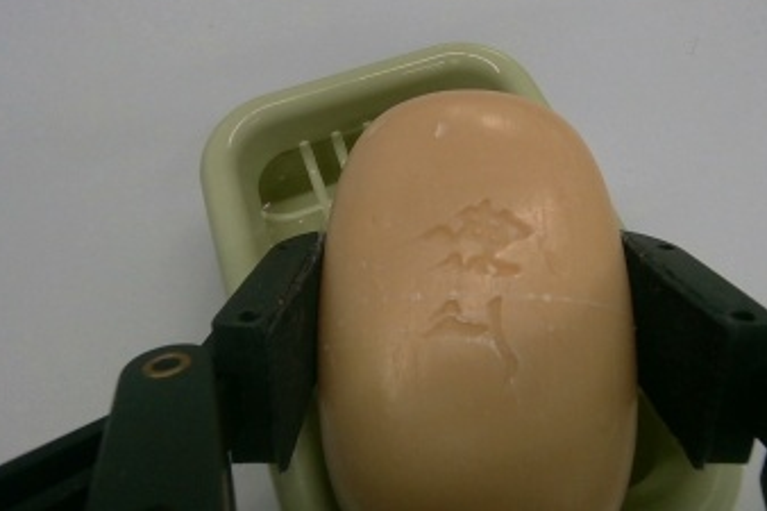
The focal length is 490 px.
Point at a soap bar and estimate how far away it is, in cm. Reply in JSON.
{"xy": [475, 341], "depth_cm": 7.3}
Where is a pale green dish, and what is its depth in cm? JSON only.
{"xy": [282, 141], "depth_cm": 12.4}
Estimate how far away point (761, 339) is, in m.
0.07
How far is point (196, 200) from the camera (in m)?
0.14
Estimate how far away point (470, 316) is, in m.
0.07
